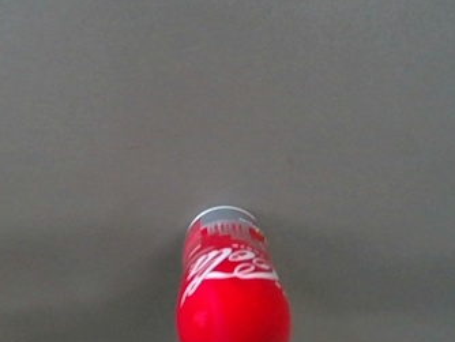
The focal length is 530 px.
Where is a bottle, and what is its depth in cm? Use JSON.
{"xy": [232, 323], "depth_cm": 18.9}
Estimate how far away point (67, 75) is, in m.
0.313
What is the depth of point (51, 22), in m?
0.306
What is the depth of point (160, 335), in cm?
34.8
